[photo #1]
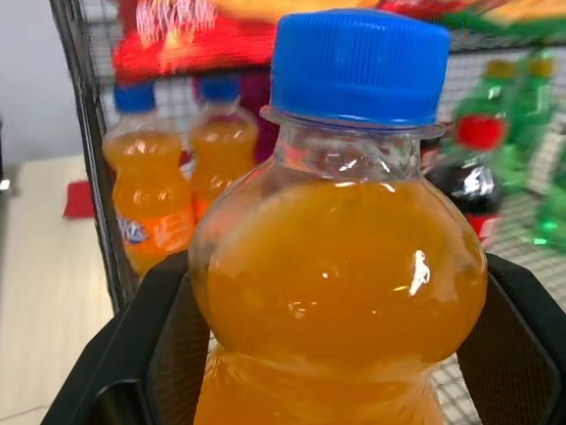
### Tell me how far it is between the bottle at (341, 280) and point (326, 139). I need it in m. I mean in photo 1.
0.023 m

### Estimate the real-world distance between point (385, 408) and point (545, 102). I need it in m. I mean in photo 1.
0.462 m

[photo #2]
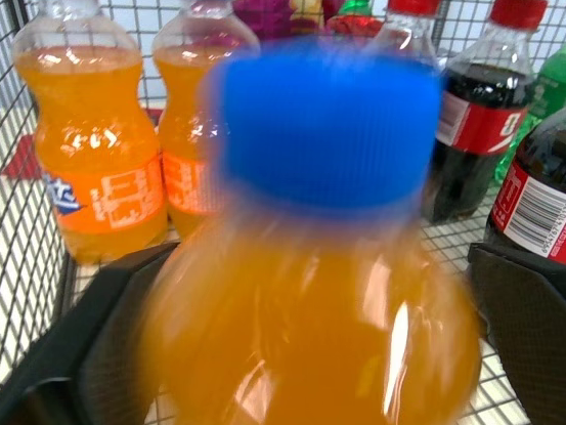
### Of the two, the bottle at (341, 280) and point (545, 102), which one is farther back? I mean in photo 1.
point (545, 102)

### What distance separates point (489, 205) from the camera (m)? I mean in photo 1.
0.291 m

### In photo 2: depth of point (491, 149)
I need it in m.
0.277 m

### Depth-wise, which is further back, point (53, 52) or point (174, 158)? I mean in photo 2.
point (174, 158)

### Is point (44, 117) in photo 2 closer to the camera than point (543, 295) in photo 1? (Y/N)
N

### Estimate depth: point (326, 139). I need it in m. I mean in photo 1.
0.068 m

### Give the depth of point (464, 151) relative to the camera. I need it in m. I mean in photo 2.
0.281 m

